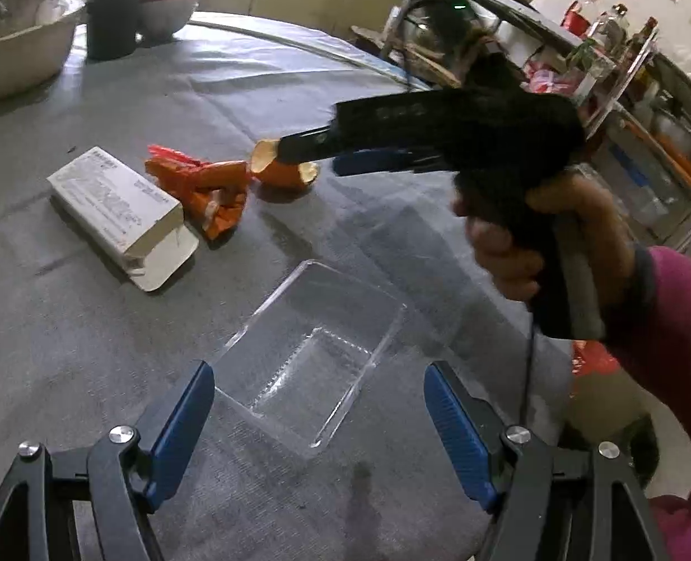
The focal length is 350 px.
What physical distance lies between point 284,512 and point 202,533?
0.039 meters

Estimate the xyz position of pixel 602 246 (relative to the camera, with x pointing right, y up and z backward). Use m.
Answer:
(0.143, 0.018, -0.151)

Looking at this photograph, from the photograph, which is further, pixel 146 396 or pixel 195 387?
pixel 146 396

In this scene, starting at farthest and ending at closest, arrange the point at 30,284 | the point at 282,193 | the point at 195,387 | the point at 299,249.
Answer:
the point at 282,193, the point at 299,249, the point at 30,284, the point at 195,387

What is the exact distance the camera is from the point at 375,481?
0.153 m

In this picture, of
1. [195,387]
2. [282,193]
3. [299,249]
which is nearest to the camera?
[195,387]

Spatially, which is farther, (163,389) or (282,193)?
(282,193)

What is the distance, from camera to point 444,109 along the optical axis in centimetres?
13.7

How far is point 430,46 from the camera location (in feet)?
2.822

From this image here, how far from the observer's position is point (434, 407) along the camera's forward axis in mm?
116

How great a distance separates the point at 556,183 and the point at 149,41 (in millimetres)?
523

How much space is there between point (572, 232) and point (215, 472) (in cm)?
21.6

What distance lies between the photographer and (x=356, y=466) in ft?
0.509

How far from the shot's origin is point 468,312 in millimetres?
248

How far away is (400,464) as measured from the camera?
0.163m

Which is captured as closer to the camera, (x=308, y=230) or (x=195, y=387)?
(x=195, y=387)

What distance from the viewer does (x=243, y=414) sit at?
150mm

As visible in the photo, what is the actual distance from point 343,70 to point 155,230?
430 millimetres

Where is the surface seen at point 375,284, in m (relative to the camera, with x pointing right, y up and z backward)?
(0.020, -0.003, -0.228)

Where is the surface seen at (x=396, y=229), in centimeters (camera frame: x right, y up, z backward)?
(4.1, 4.0, -27.1)

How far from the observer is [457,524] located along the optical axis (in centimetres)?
15.1

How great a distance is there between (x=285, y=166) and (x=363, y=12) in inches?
64.24

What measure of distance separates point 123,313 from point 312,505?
0.443ft
